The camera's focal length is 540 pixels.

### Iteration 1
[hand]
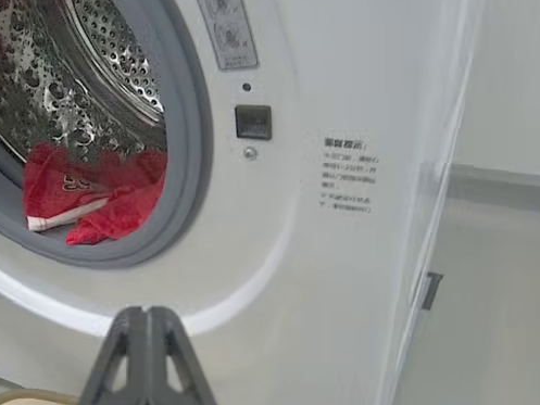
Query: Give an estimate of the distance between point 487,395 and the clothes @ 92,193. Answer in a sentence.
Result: That's roughly 55.8cm.

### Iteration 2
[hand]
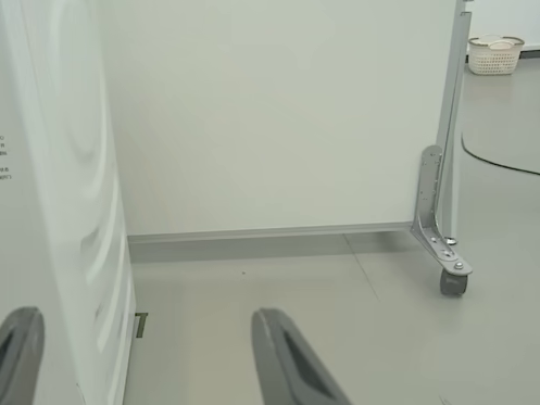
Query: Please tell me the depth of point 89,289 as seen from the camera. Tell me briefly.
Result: Estimated at 55.9cm.
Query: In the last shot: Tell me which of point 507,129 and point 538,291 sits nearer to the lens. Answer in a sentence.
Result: Point 538,291 is nearer.
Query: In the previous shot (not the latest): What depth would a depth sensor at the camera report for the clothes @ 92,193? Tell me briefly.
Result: 52.2cm.
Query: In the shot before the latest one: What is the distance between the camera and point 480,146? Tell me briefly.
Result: Around 96.6cm.
